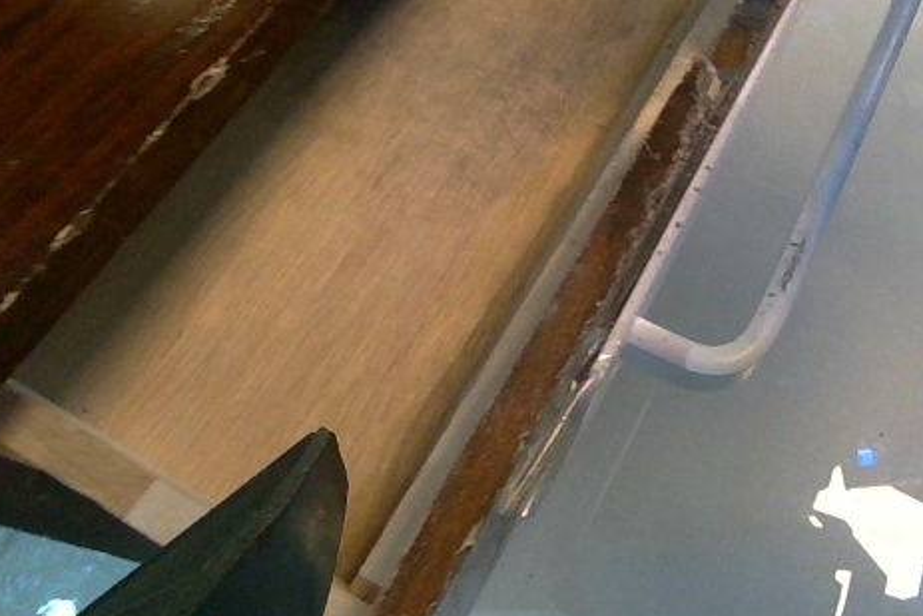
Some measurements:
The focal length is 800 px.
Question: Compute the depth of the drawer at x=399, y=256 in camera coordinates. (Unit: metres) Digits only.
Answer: 0.218

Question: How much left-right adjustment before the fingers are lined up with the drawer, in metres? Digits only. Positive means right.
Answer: -0.056

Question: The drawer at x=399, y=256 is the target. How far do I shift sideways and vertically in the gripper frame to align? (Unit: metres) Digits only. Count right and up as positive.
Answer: -0.056, -0.030

